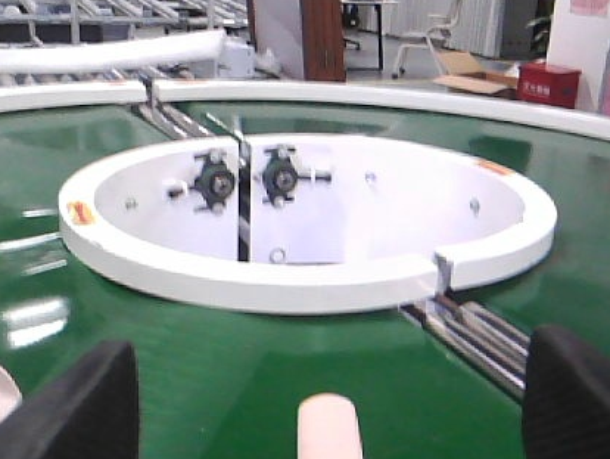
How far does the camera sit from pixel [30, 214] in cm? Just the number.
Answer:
94.1
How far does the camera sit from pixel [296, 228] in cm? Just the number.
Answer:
126.4
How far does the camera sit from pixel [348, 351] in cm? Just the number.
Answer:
65.7
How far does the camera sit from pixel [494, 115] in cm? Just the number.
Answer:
164.8
